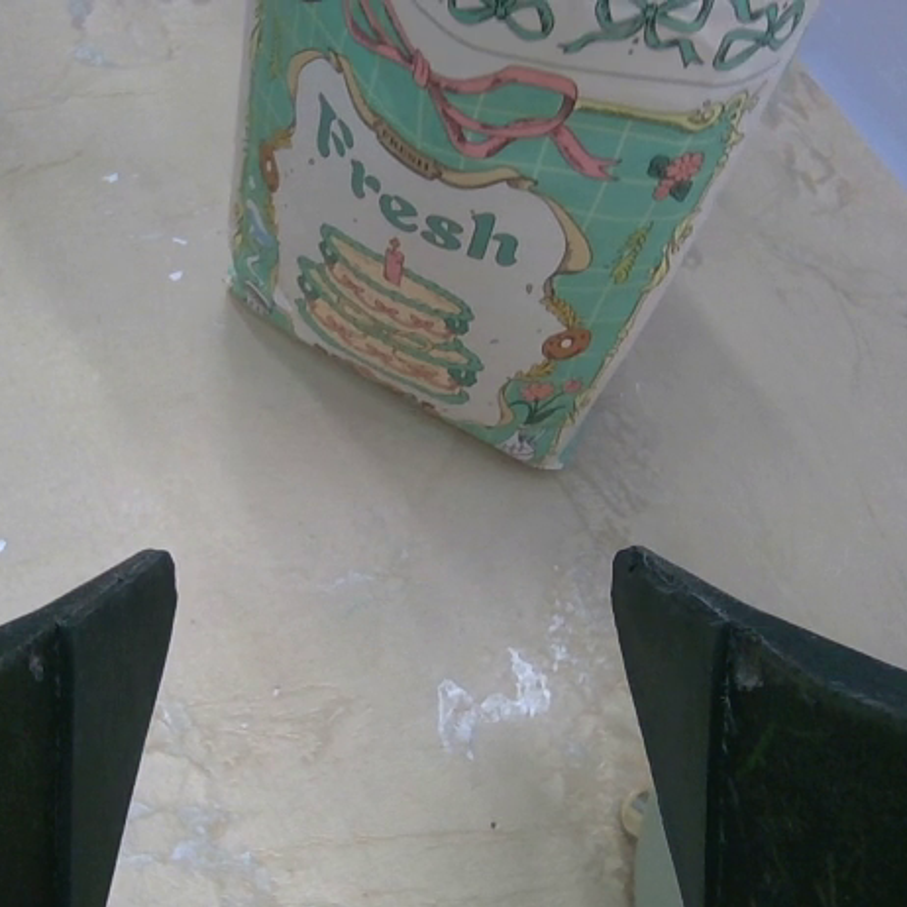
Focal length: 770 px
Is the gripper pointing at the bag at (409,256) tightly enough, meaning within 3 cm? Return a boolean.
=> False
